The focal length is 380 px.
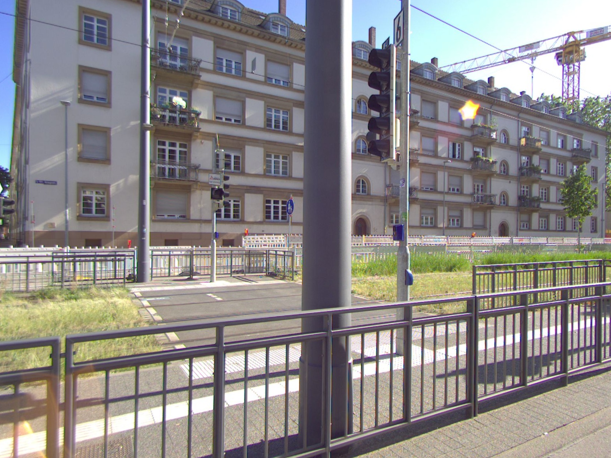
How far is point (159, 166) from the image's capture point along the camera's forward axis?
2272 cm

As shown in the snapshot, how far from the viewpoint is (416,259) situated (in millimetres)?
16411

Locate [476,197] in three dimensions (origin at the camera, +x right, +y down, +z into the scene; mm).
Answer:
(17423, -3043, 38224)

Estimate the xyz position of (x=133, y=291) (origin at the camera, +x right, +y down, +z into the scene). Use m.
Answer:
(-4.36, 1.53, 9.60)

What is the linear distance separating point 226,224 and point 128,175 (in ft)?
21.4

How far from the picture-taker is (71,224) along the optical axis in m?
21.1

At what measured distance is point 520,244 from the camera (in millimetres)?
22928

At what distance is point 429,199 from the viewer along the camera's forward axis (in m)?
34.6

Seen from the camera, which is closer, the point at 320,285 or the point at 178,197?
the point at 320,285

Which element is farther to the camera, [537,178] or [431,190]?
[537,178]

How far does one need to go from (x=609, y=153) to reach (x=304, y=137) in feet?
228

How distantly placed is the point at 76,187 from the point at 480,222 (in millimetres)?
35367

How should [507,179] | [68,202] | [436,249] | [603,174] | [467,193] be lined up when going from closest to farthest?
1. [436,249]
2. [68,202]
3. [467,193]
4. [507,179]
5. [603,174]

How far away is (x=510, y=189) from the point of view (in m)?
40.6

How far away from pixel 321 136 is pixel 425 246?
17.5m

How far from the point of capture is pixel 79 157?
21200mm

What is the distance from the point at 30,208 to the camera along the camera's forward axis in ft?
65.6

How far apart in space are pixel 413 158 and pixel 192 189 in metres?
18.8

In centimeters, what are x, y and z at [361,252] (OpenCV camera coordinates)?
(252, 100, 1696)

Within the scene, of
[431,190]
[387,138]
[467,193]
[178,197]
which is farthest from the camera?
[467,193]

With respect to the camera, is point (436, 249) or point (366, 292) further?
point (436, 249)

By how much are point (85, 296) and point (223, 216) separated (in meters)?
16.7

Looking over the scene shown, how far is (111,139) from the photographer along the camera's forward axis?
72.2 feet
